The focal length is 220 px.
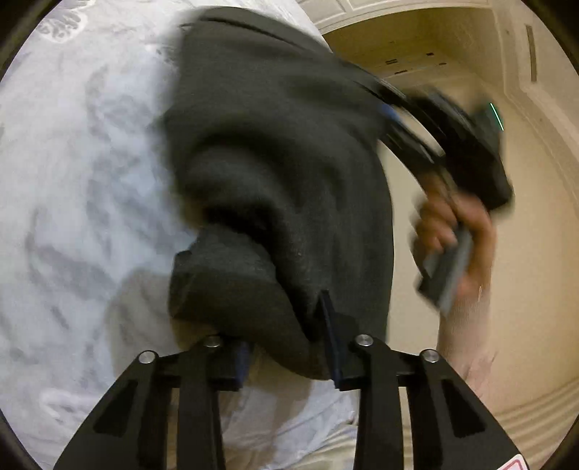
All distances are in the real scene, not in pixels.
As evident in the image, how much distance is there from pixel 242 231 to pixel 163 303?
53mm

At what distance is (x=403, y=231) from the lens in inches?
65.00

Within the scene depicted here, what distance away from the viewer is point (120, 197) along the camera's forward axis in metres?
0.08

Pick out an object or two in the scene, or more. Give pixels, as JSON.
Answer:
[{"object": "pale butterfly bedspread", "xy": [79, 151]}, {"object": "dark grey pants", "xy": [275, 151]}, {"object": "cream wall", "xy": [536, 253]}, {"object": "white bed skirt", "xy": [275, 427]}]

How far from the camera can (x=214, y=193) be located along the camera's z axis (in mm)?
94

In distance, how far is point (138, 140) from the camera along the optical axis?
0.280 feet

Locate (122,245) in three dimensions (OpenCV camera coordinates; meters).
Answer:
(-0.073, 0.001, 0.077)

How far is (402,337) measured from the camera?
1327 mm

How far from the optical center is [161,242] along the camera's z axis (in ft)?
0.31

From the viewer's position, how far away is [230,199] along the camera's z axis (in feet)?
0.30

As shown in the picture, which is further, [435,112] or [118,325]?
[435,112]

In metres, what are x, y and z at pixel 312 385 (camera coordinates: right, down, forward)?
(0.022, 0.143, 0.191)

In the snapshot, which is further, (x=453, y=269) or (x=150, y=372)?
(x=453, y=269)

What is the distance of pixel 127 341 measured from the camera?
7.3 cm

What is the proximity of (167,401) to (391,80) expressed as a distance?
12.385 feet

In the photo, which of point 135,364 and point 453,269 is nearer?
point 135,364

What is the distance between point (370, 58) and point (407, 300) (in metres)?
3.96

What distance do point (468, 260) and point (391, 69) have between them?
397.7cm
